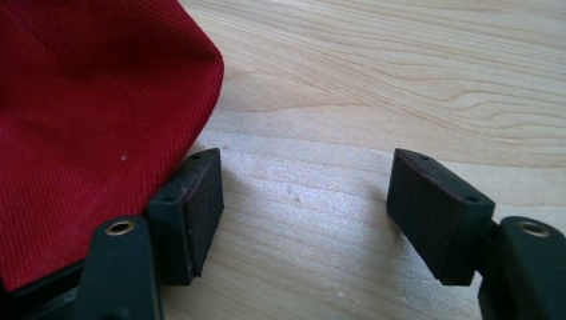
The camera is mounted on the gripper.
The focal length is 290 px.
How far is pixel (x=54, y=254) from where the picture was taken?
Roughly 0.084 m.

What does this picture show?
It shows a piece of red fabric on a pale wooden surface, with the two dark fingers of my gripper open in the foreground.

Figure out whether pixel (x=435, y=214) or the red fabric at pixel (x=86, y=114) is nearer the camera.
Pixel (x=435, y=214).

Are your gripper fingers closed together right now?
No, there is an open gap between them.

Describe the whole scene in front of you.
My two black gripper fingers are spread apart over a light wood-grain surface. A piece of ribbed red fabric covers the left side of the view, lying against the left finger. The rest of the surface looks clear.

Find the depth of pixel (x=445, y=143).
Roughly 0.126 m.

